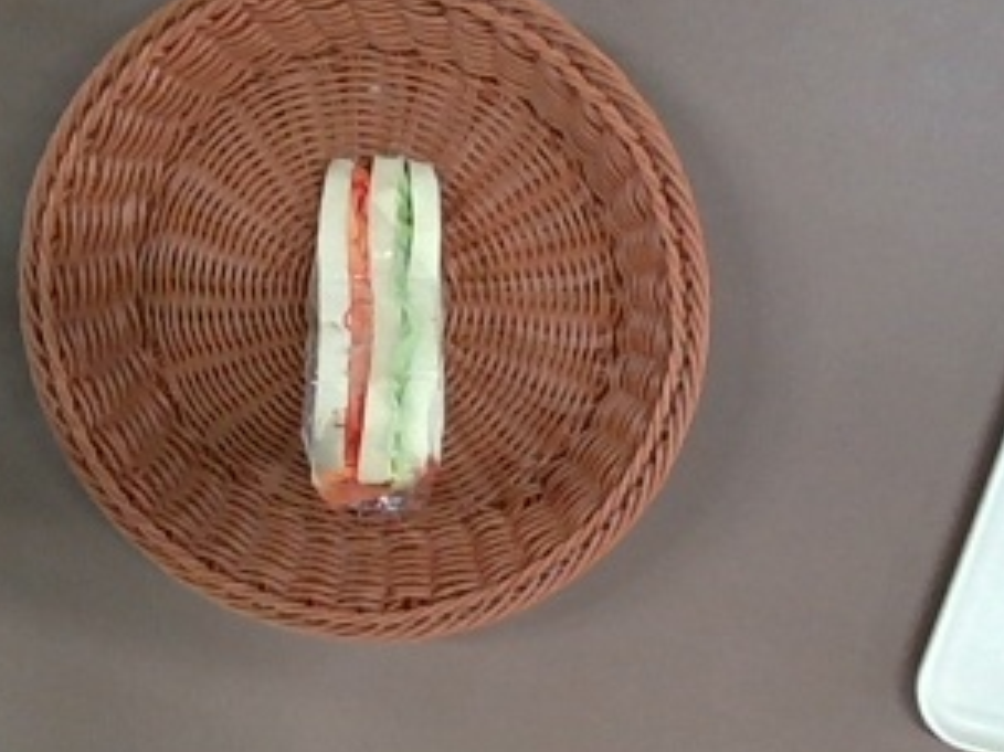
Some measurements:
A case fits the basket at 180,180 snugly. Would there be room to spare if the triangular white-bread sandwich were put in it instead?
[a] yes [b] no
[a] yes
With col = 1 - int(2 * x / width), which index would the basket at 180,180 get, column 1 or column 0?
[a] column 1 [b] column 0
[a] column 1
